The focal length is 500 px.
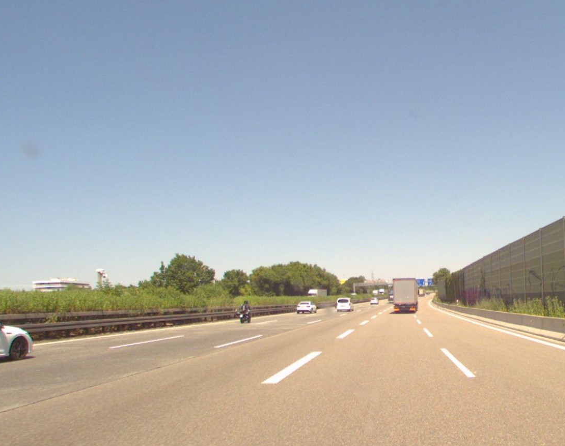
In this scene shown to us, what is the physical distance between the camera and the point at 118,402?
8431mm

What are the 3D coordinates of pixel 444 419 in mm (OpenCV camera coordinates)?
(2040, 2463, 5878)

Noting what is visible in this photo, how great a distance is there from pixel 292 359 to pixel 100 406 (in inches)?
242

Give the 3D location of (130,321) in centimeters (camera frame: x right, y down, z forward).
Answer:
(-773, 542, 2945)

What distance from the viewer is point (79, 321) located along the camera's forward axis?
27904mm

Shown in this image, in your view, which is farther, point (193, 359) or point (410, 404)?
point (193, 359)

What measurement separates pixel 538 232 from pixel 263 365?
66.8 ft

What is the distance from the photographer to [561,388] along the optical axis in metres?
7.35

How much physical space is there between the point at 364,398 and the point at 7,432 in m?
4.56

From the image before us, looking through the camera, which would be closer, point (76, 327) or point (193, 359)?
point (193, 359)

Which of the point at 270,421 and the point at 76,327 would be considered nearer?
the point at 270,421

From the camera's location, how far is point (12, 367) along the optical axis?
14.0 metres

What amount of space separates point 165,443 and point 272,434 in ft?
3.74

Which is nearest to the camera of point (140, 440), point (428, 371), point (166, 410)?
point (140, 440)

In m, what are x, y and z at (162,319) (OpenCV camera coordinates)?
(-6.88, 5.96, 32.81)

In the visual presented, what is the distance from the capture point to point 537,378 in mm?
8548

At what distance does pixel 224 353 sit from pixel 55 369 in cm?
443

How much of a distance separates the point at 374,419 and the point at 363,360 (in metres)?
6.69

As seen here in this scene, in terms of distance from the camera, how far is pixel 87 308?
26703 mm

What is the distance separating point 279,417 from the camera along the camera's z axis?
663 cm

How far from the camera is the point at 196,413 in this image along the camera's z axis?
7305 millimetres

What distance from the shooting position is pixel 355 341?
19105 millimetres

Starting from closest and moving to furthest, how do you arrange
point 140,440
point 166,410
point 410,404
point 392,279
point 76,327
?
point 140,440
point 410,404
point 166,410
point 76,327
point 392,279
